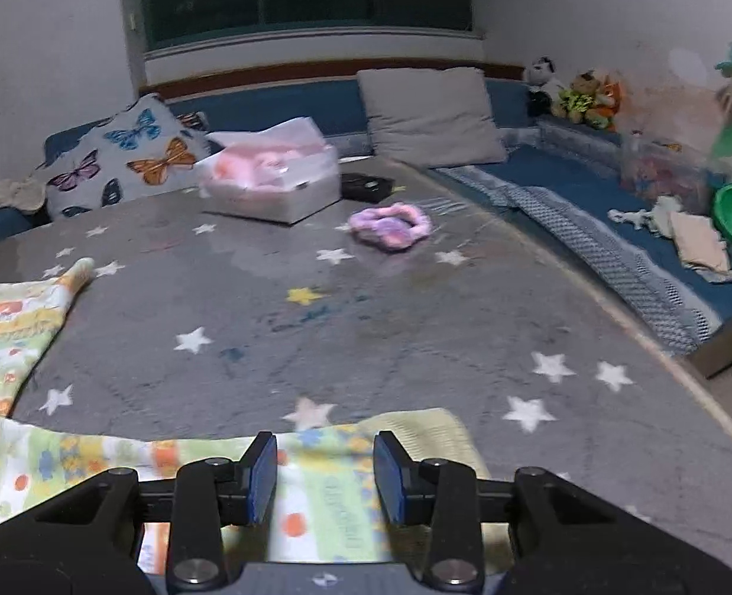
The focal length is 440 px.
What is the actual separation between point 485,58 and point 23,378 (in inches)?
115.19

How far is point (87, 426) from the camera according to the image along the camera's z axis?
7.13 inches

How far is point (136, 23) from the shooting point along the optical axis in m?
1.711

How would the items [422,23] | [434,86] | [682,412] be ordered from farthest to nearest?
[422,23], [434,86], [682,412]

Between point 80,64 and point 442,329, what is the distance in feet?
6.533

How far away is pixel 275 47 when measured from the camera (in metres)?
2.077

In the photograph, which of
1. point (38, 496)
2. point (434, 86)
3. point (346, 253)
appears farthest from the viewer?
point (434, 86)

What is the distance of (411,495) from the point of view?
0.090 meters

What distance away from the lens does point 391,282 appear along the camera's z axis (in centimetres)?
29.7

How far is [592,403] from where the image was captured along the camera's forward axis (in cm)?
19.2

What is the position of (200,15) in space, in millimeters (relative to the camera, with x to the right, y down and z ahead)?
(-873, -1622, 1979)

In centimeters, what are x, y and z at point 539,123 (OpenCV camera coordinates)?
(85.8, -85.9, 191.9)

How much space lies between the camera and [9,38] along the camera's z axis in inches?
46.30

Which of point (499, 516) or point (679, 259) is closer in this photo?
point (499, 516)

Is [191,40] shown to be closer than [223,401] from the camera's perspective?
No

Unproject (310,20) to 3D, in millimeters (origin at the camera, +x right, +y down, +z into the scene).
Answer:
(-284, -1635, 2203)

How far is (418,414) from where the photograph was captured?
186mm

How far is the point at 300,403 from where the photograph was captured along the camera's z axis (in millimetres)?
202

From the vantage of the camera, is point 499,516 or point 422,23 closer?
point 499,516

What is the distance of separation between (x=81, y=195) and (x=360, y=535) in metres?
1.504

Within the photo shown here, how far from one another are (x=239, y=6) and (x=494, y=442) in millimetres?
2644

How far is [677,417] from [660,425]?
0.049 feet

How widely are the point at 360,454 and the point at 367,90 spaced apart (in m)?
1.786
